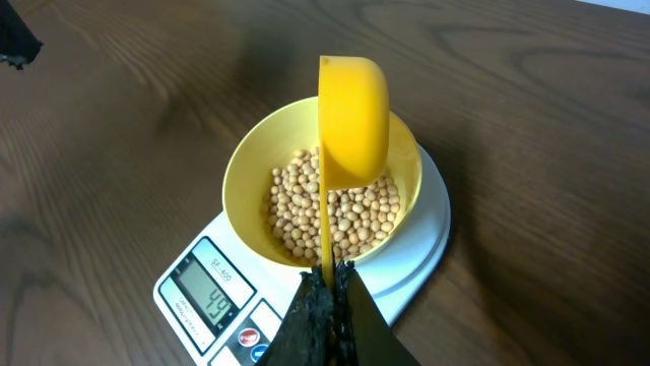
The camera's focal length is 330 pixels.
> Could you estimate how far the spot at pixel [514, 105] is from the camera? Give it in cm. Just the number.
29
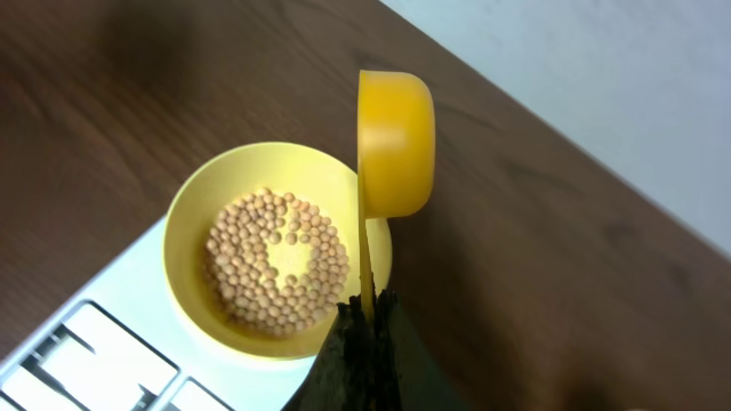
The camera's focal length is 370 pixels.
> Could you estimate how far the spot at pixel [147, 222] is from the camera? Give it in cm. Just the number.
26
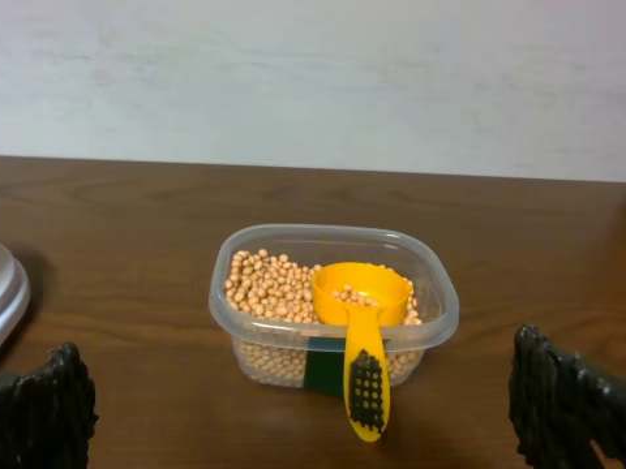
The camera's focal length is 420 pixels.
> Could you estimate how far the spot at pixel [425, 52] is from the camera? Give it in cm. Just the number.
56
